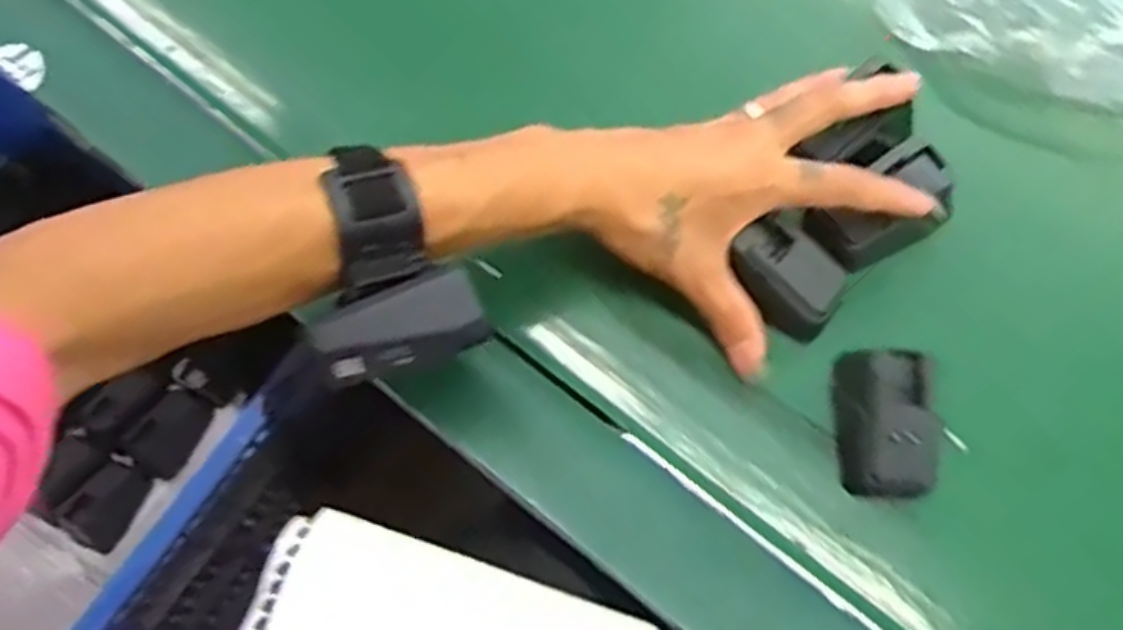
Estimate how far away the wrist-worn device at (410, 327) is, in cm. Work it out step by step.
Edge pixels: (318, 362), (478, 296)
True size ≈ 7.0 cm
Apparent size = √((478 - 318)² + (362 - 296)²) = 173 px
Focal length ≈ 930 px
Depth = focal length · true size / apparent size = 930 · 7.0 / 173 = 37.6 cm
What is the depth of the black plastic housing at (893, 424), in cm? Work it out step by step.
Edge pixels: (889, 349), (889, 498)
True size ≈ 6.7 cm
Apparent size = 498 - 349 = 149 px
Depth = focal length · true size / apparent size = 930 · 6.7 / 149 = 41.8 cm
